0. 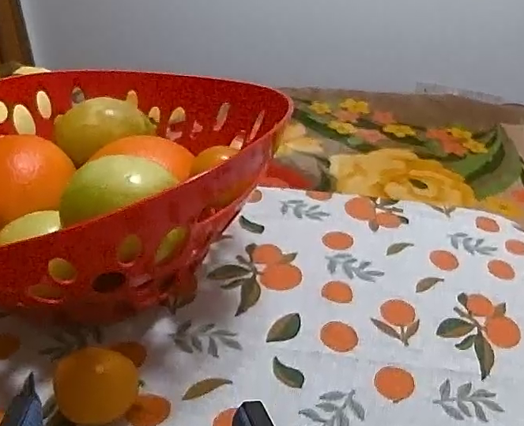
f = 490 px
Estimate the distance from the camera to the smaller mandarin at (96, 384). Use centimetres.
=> about 18.3 cm
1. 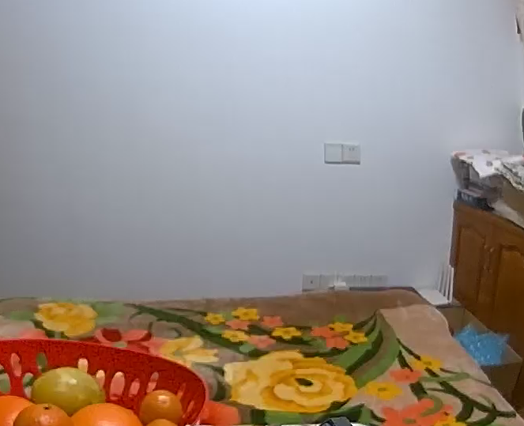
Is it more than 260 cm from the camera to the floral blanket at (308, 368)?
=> nope
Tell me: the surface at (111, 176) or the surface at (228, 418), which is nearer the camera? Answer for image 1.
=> the surface at (228, 418)
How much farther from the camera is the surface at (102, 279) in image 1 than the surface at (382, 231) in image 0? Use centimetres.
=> 190.7 cm
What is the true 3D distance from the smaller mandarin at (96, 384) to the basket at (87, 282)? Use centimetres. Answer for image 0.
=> about 4.4 cm
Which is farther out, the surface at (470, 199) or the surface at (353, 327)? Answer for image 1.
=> the surface at (470, 199)
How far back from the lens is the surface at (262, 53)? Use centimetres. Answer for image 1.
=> about 212.9 cm
